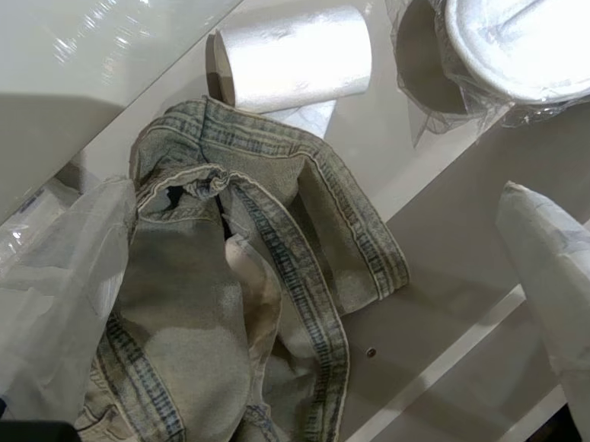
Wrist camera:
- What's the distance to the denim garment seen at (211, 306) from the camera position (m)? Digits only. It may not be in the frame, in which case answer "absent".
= 0.293
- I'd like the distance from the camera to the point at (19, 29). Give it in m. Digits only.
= 0.191
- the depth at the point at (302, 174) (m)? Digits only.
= 0.349
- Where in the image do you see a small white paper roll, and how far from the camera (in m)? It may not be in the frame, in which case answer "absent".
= (295, 58), 0.331 m
